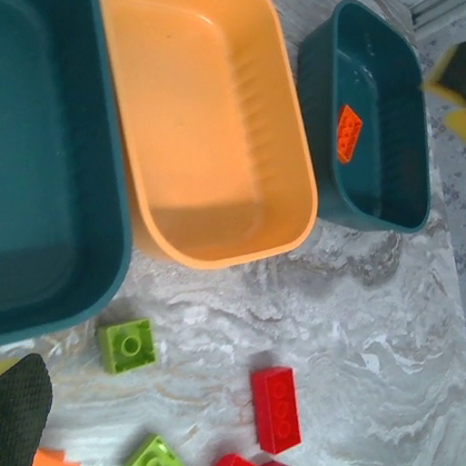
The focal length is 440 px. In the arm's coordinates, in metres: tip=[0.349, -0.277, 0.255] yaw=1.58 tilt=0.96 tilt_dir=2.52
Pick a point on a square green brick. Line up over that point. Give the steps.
Square green brick: pixel (126, 344)
Spot straight below the gripper: (15, 356)
Offset right in the picture ≈ 0.066 m
Offset up in the picture ≈ 0.007 m
Picture right, in the arm's axes = (cos(yaw), sin(yaw)) = (cos(1.58), sin(1.58)) = (-0.009, 1.000)
Picture up, in the arm's axes = (-sin(yaw), cos(yaw)) = (-1.000, -0.009)
Move = offset right * picture right + offset up * picture up = 0.066 * (-0.009, 1.000) + 0.007 * (-1.000, -0.009) = (-0.008, 0.066) m
Target = tip + move = (0.349, -0.277) + (-0.008, 0.066) = (0.341, -0.211) m
Distance to move = sqrt((-0.008)^2 + 0.066^2) = 0.066 m
Lined up before moving (within 0.02 m)? 0.066 >= 0.02, so no
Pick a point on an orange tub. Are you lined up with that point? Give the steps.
Orange tub: pixel (225, 196)
Spot straight below the gripper: (15, 356)
Offset right in the picture ≈ 0.149 m
Offset up in the picture ≈ 0.135 m
Picture right, in the arm's axes = (cos(yaw), sin(yaw)) = (cos(1.58), sin(1.58)) = (-0.009, 1.000)
Picture up, in the arm's axes = (-sin(yaw), cos(yaw)) = (-1.000, -0.009)
Move = offset right * picture right + offset up * picture up = 0.149 * (-0.009, 1.000) + 0.135 * (-1.000, -0.009) = (-0.136, 0.148) m
Target = tip + move = (0.349, -0.277) + (-0.136, 0.148) = (0.213, -0.129) m
Distance to move = sqrt((-0.136)^2 + 0.148^2) = 0.201 m
Lined up (within 0.02 m)? 0.201 >= 0.02, so no
